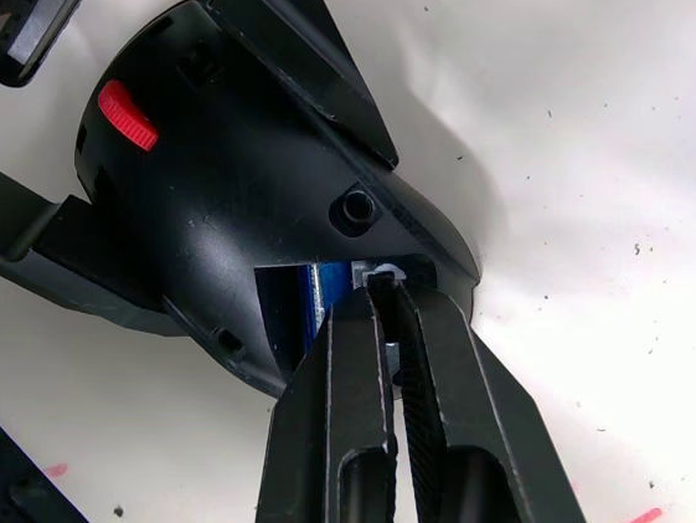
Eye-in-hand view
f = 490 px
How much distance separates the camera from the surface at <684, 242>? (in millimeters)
The surface at <684, 242> sits about 116 mm away.
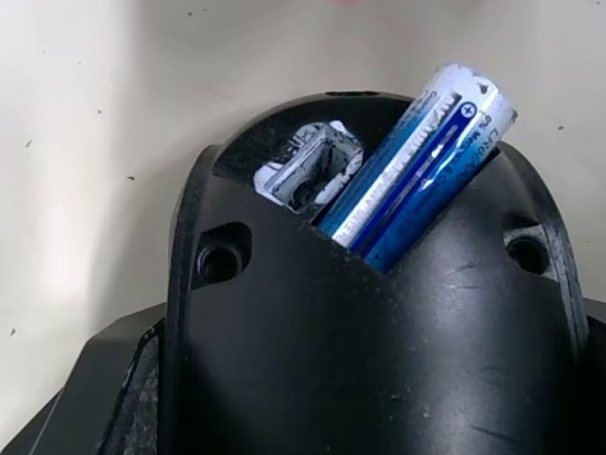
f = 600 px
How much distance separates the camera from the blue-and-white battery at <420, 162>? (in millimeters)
The blue-and-white battery at <420, 162> sits about 82 mm away.
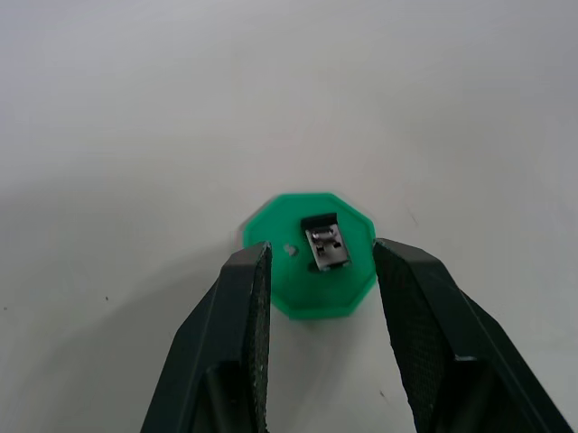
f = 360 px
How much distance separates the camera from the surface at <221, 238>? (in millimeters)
The surface at <221, 238> sits about 129 mm away.
